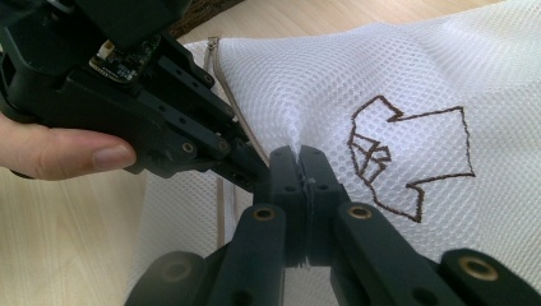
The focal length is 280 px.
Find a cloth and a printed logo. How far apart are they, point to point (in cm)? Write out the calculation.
Cloth: at (410, 98), depth ≈ 17.9 cm
Printed logo: at (410, 149), depth ≈ 16.5 cm
Difference across the image ≈ 3.4 cm
Depth difference = 17.9 - 16.5 = 1.4 cm
Total distance = sqrt(difference across the image^2 + depth difference^2) = sqrt(3.4^2 + 1.4^2) = 3.7 cm
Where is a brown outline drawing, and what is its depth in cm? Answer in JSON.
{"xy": [397, 117], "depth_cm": 17.3}
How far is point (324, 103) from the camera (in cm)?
16.5
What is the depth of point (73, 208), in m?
0.25
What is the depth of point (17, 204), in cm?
26.2
